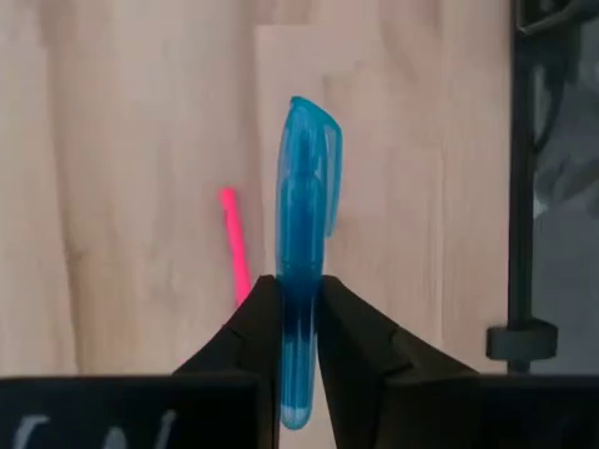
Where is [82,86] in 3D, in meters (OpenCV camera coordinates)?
(-0.146, -0.093, 0.259)

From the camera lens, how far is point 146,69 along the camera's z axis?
0.267m

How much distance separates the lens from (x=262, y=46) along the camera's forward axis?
0.283m

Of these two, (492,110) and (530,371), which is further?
(530,371)

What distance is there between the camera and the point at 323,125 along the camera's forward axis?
0.331ft

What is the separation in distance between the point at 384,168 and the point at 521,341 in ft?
0.599

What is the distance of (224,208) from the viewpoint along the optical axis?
0.285 meters

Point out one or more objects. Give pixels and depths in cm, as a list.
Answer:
- blue marker [305,237]: 10.3 cm
- pink marker [233,243]: 28.6 cm

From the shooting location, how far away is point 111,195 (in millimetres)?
268

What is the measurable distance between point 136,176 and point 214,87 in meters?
0.082

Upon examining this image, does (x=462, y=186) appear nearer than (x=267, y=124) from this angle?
No

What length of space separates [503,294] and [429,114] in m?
0.160

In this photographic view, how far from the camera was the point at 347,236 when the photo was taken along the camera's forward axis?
310 millimetres

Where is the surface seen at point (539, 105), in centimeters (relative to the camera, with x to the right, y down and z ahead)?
(18.3, -9.1, 32.5)

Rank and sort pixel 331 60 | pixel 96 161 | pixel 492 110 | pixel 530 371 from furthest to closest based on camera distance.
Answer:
pixel 530 371, pixel 492 110, pixel 331 60, pixel 96 161

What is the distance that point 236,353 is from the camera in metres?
0.064

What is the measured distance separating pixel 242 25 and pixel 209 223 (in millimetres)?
141

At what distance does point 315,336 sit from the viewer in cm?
10.3
